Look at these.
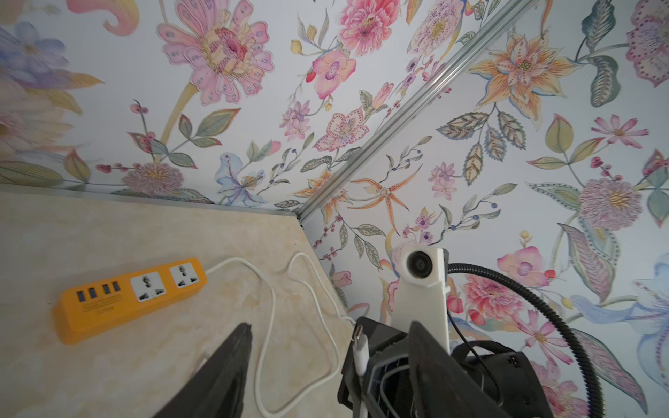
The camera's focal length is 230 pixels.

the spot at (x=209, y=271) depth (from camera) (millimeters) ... 414
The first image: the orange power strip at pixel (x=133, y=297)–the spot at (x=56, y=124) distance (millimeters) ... 223
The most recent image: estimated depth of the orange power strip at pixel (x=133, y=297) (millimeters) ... 298
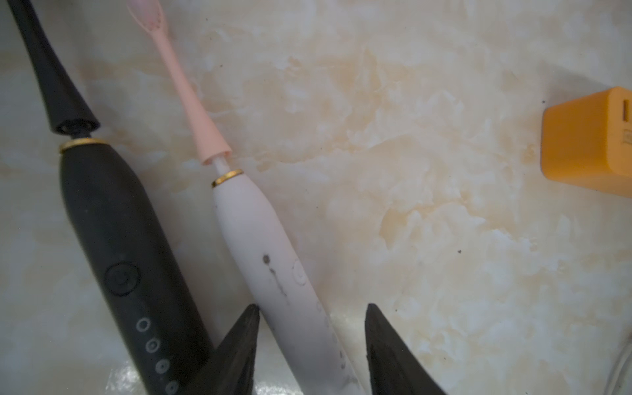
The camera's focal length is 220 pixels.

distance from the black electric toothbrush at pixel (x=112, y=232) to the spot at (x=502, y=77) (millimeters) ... 227
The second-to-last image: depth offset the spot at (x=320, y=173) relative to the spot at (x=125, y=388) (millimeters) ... 468
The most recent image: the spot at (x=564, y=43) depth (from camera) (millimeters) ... 163
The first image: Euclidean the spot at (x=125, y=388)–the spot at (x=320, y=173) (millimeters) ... 583
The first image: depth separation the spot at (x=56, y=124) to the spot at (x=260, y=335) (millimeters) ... 138
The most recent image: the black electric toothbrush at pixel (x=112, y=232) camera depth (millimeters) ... 79
